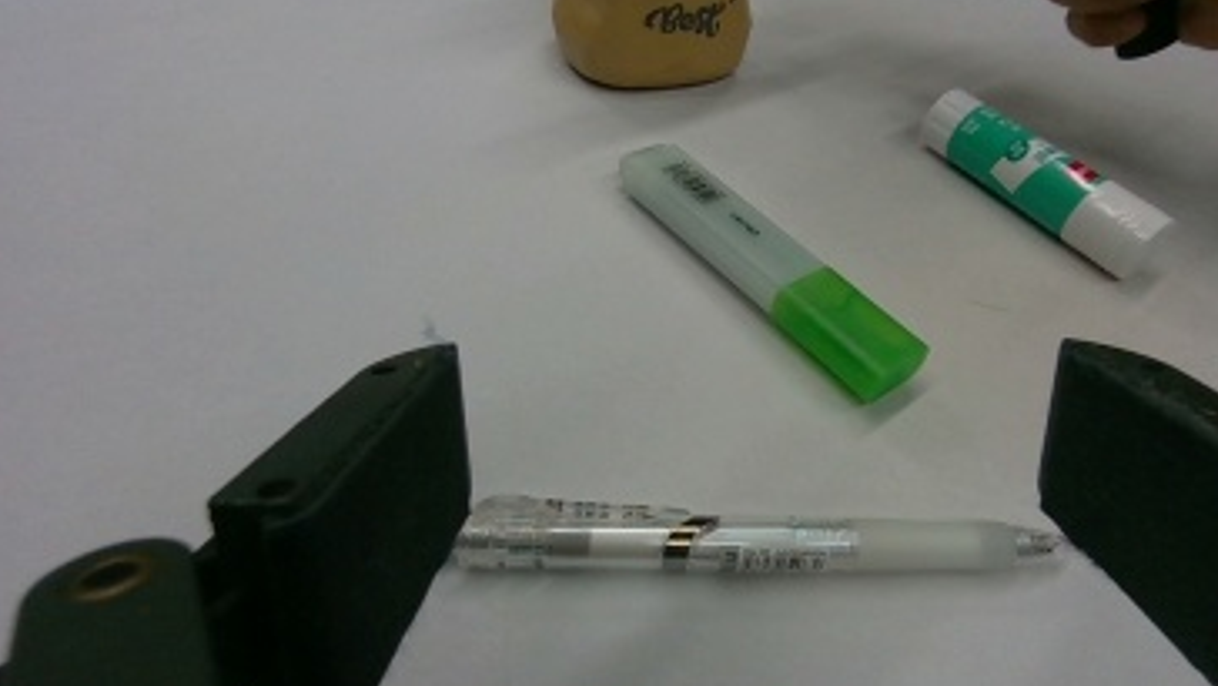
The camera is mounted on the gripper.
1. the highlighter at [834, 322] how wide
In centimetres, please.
I'd estimate 2.2 cm.
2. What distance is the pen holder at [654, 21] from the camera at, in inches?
Roughly 11.0 in.
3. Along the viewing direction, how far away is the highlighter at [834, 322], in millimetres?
Approximately 202 mm.
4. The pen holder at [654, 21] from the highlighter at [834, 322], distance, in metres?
I'd say 0.151 m.
